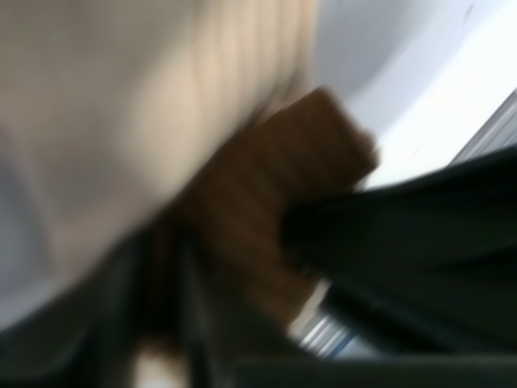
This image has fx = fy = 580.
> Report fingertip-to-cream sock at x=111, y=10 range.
70 millimeters.
